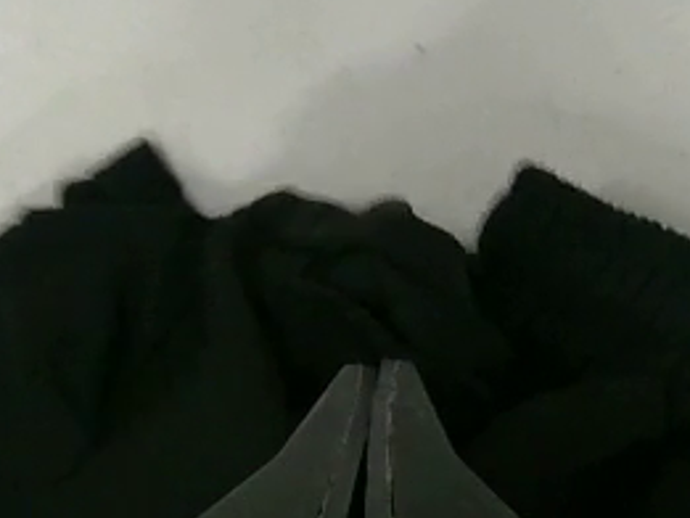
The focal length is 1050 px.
- the trousers at (625, 350) range from camera: 26.9 centimetres
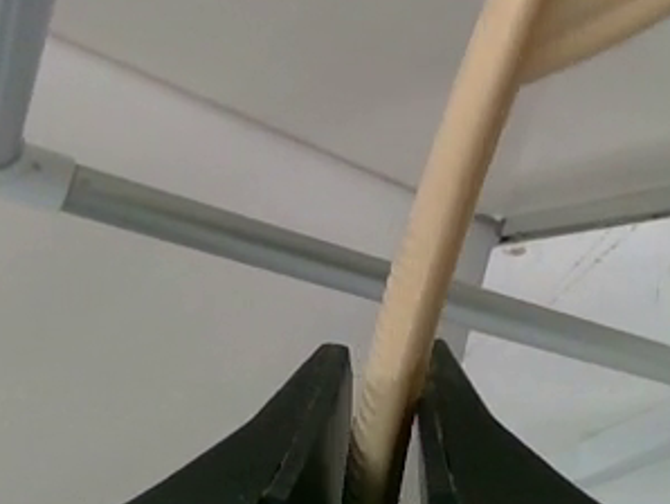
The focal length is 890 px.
- the spot at pixel (533, 111) range from camera: 68.0 centimetres
